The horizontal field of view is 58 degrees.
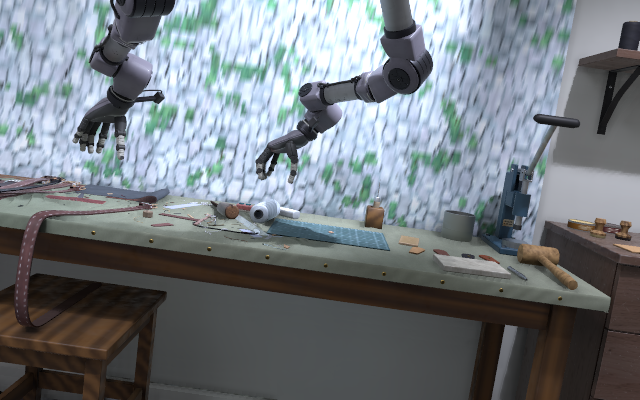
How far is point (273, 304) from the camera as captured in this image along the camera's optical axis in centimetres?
184.7

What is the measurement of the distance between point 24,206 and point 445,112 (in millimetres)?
1164

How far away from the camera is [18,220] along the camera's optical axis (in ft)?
4.079

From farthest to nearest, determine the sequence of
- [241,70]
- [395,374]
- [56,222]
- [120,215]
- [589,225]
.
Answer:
[395,374], [241,70], [589,225], [120,215], [56,222]

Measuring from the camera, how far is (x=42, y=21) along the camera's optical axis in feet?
5.698

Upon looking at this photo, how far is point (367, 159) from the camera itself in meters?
1.769

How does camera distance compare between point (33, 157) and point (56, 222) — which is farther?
point (33, 157)

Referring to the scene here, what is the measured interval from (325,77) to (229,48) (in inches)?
11.80

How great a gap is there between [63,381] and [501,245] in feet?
4.199

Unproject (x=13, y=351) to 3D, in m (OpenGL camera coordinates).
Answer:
(-0.664, -0.328, -1.261)

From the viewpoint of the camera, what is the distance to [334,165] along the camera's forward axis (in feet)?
5.819

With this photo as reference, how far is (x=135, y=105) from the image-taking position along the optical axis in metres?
1.759

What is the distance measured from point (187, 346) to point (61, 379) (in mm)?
381

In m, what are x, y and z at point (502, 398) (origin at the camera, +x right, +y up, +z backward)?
(0.584, -0.636, -1.865)

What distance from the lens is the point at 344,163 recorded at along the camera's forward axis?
177.2 cm

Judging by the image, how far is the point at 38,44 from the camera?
68.59 inches

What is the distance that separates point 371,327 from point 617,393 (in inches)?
28.41

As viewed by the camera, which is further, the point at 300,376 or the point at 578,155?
the point at 300,376

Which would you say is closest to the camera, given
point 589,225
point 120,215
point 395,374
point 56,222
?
point 56,222

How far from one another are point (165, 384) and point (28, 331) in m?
0.711

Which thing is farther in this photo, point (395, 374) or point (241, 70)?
point (395, 374)

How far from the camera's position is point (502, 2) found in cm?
170.2

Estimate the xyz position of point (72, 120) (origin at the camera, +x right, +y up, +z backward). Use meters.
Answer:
(-0.748, 0.240, -1.760)
